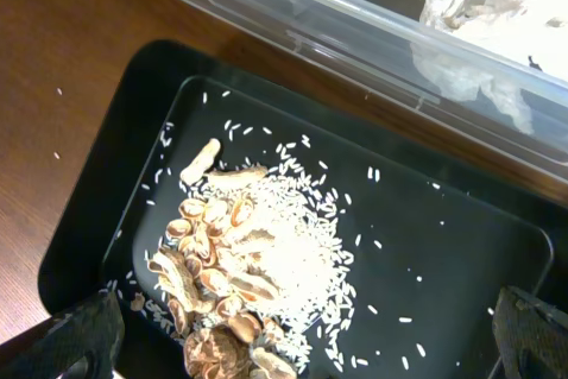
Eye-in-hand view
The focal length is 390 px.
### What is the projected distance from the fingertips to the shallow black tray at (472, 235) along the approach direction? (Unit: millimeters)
Roughly 98 millimeters ahead of the tips.

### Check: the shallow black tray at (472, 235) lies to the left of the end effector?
No.

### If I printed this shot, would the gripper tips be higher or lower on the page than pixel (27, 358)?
The gripper tips are higher in the shot.

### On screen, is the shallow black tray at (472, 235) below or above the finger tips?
In the picture, the shallow black tray at (472, 235) is above the finger tips.

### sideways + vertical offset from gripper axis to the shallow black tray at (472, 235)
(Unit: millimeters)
Shift 86 millimeters right and 47 millimeters down.

